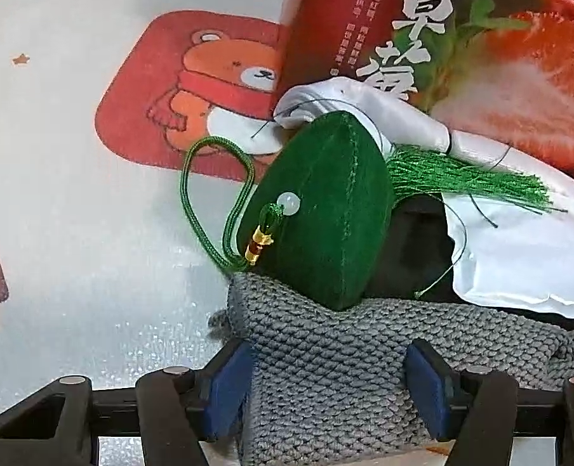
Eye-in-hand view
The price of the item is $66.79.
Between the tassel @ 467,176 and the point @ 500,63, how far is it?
6.7 cm
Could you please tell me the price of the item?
$66.79
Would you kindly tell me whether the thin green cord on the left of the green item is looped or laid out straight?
It is looped
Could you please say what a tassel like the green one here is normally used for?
It is normally used as a hanging decoration.
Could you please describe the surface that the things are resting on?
A pale surface with cartoon prints
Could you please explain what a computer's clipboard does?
It temporarily holds copied or cut content so that it can be pasted elsewhere.
